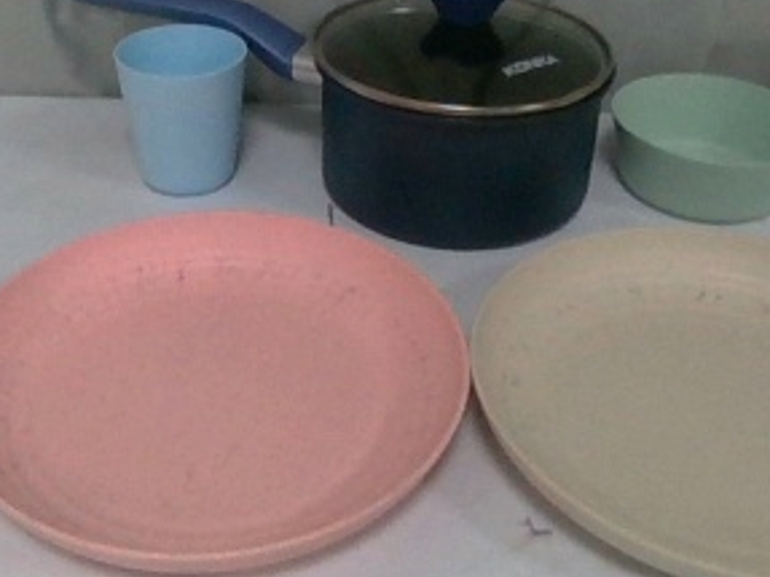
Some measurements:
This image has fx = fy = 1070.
1. For the beige plate located at (680, 382), the stationary target, which direction must the pink plate located at (207, 390) be moved horizontally in the image?
Right
2. If the green bowl located at (725, 173) stays put, which way does the light blue cup go to reach it, right or left?
Right
3. On screen, must the pink plate located at (207, 390) move down or up to reach the green bowl located at (725, 173)?
Up
4. Is the light blue cup narrower than 2.9 cm or not?
No
5. Which way does the light blue cup have to go in the picture to reach the beige plate located at (680, 382)? Up or down?
Down
